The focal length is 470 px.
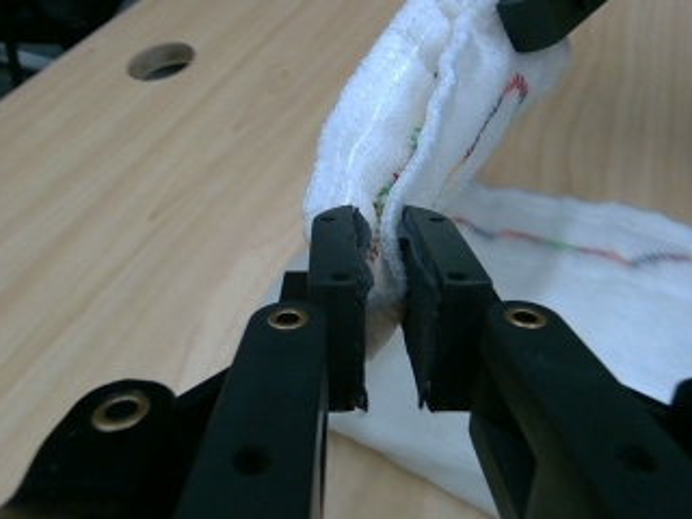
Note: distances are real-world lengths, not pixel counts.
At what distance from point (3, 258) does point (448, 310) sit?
0.834 feet

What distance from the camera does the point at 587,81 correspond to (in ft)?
0.922

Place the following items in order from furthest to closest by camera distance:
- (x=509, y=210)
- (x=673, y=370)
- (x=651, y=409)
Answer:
(x=509, y=210) > (x=673, y=370) > (x=651, y=409)

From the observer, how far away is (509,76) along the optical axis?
14.1 cm

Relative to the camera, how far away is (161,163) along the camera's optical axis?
27.3cm

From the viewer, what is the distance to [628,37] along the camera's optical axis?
30.5cm

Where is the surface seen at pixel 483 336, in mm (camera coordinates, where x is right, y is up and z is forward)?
(22, -12, 74)

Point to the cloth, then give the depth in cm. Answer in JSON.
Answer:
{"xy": [429, 120], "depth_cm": 11.5}

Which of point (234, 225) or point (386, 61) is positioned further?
point (234, 225)

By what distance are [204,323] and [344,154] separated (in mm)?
126

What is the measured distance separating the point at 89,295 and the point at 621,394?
22.6 centimetres

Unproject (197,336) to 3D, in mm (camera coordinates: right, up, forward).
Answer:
(-64, -33, 203)

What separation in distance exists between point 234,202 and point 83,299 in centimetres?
8.6

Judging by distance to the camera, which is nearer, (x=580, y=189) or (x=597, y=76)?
(x=580, y=189)

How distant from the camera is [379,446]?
0.167m

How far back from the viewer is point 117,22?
38.6 cm

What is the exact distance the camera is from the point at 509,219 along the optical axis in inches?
8.80

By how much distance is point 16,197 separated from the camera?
269 mm
